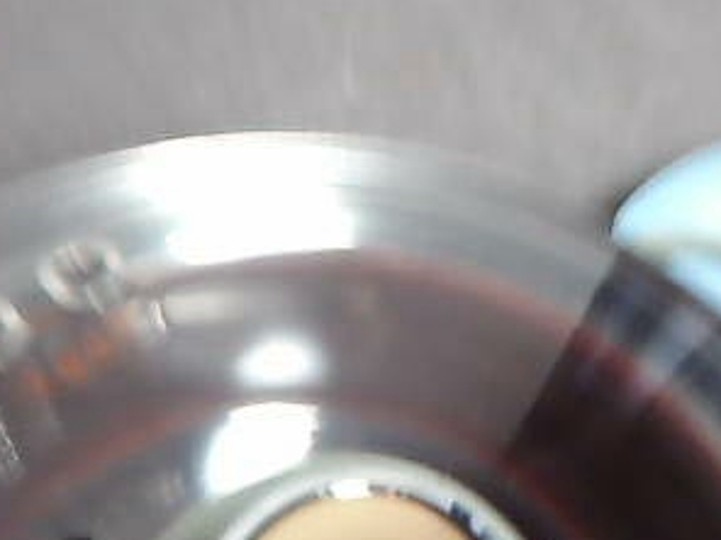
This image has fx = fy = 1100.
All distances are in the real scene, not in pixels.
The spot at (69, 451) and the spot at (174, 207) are 0.058 m apart.
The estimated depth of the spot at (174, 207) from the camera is 0.243 m.
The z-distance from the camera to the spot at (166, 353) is 0.247 m.
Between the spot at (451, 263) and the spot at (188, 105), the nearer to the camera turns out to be the spot at (451, 263).
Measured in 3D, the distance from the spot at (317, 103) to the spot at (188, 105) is 0.050 m.
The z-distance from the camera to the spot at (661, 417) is 0.248 m.
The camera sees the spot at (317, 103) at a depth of 0.444 m.
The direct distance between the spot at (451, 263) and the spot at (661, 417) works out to 0.059 m.
